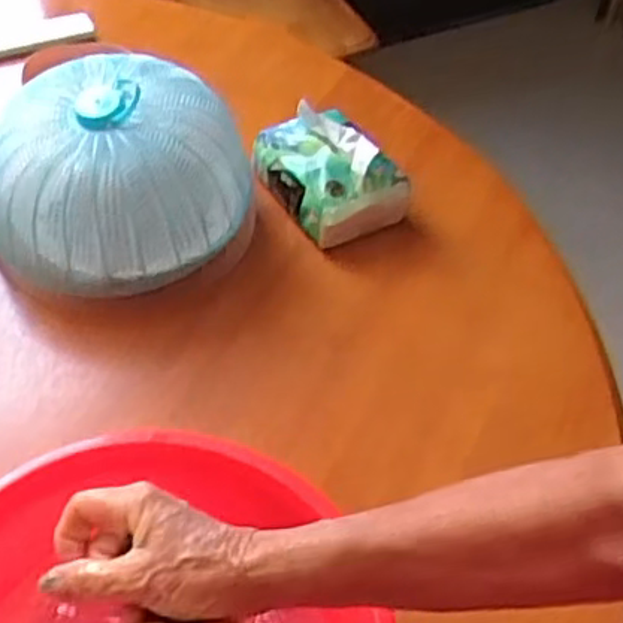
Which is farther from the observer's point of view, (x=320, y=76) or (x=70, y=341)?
(x=320, y=76)

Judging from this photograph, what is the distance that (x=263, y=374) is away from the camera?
2.435 ft

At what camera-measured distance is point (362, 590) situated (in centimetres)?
45.8

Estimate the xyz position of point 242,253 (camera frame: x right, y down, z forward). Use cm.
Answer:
(-6.1, -5.2, 79.8)

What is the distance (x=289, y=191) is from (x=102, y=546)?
17.56 inches

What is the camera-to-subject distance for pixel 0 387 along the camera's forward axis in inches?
28.32

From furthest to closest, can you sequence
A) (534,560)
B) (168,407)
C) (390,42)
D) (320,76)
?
(390,42) > (320,76) > (168,407) > (534,560)

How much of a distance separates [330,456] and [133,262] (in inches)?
9.08

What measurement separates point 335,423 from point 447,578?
30.0 centimetres

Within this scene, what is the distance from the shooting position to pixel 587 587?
1.442ft

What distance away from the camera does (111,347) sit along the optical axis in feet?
2.430

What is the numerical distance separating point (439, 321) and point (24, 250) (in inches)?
14.30

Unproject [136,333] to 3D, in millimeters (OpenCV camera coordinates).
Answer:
(-146, 19, 747)

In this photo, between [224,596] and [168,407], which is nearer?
[224,596]

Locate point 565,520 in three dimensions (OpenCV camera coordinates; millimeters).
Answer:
(115, 95, 424)

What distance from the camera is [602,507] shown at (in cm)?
42.0

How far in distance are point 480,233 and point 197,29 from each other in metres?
0.474

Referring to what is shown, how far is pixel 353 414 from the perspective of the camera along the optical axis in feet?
2.444

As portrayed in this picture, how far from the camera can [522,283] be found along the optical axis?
0.831m

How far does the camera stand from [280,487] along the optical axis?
585 millimetres

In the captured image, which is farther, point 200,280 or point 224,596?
point 200,280

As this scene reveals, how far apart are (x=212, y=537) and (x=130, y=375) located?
29.0 centimetres

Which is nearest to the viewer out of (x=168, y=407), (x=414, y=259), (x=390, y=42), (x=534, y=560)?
(x=534, y=560)
